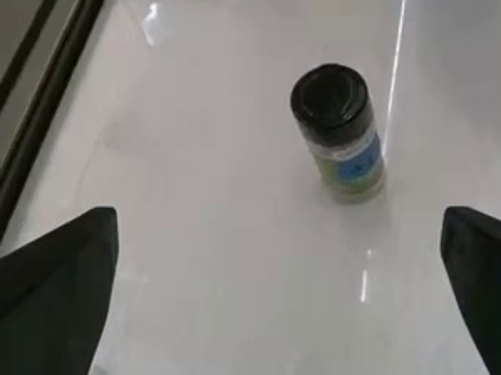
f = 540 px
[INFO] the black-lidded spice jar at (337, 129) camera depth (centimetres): 30.2
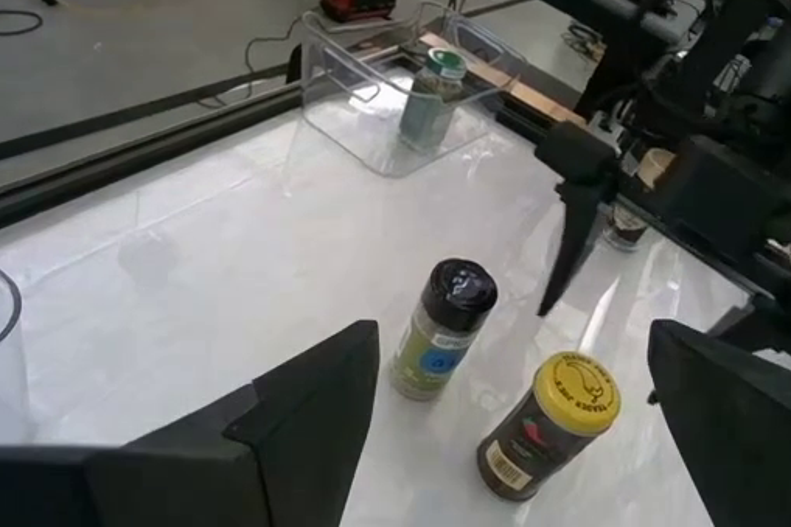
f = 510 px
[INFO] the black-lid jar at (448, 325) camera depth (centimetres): 30.8
